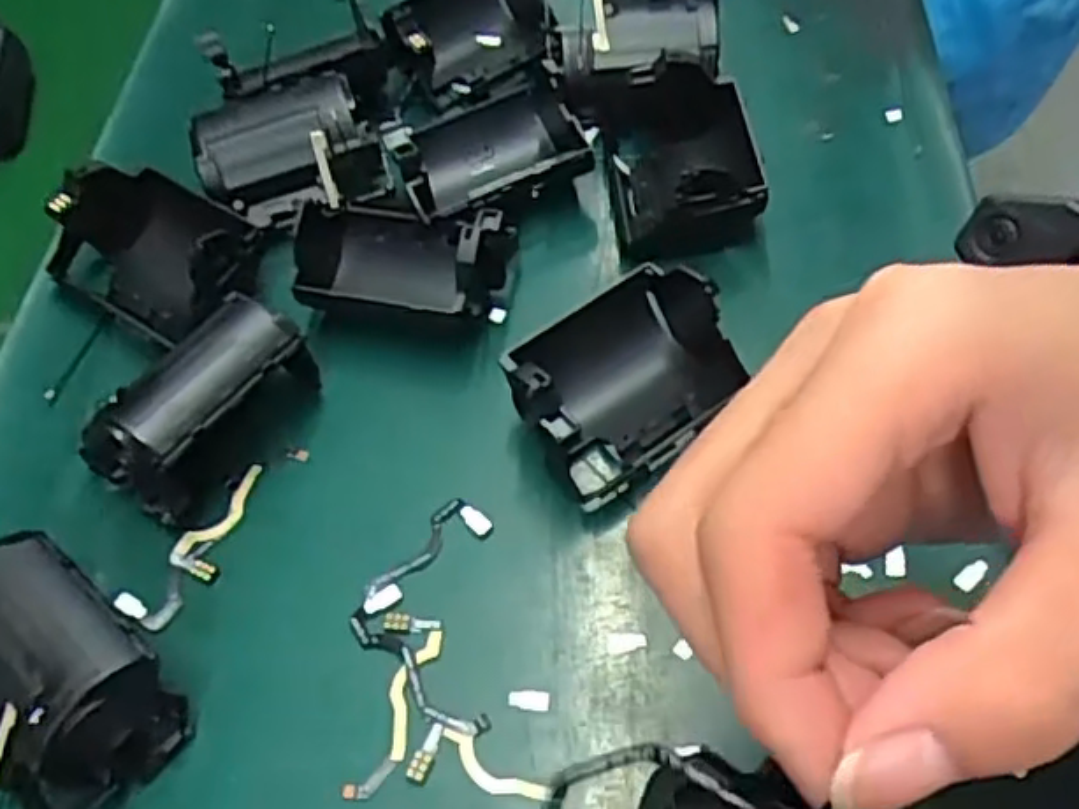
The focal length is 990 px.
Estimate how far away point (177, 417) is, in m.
0.305
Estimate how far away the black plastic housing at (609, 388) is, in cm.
32.2
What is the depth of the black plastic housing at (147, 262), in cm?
36.4
